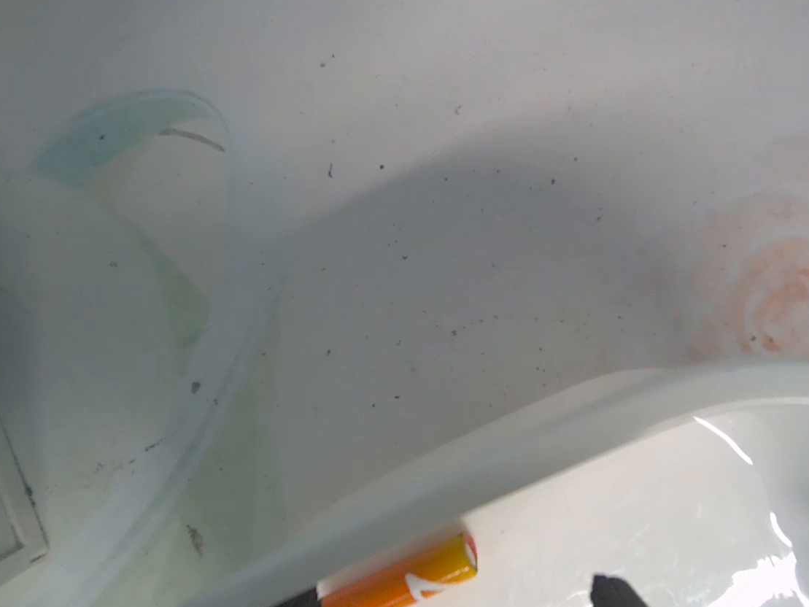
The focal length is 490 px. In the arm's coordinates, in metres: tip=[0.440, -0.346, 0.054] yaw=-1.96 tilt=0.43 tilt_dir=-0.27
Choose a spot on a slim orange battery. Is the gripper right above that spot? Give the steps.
Slim orange battery: pixel (418, 578)
Going straight down, the gripper lands at: (462, 503)
Offset right in the picture ~ -0.011 m
Offset up in the picture ~ -0.018 m
Picture right, in the arm's axes = (cos(yaw), sin(yaw)) = (cos(-1.96), sin(-1.96)) = (-0.379, -0.925)
Picture up, in the arm's axes = (-sin(yaw), cos(yaw)) = (0.925, -0.379)
Move = offset right * picture right + offset up * picture up = -0.011 * (-0.379, -0.925) + (-0.018) * (0.925, -0.379) = (-0.012, 0.017) m
Goal = tip + move = (0.440, -0.346) + (-0.012, 0.017) = (0.428, -0.329) m
Length of the move = sqrt((-0.012)**2 + 0.017**2) = 0.021 m
Lined up (within 0.02 m)? 0.021 >= 0.02, so no
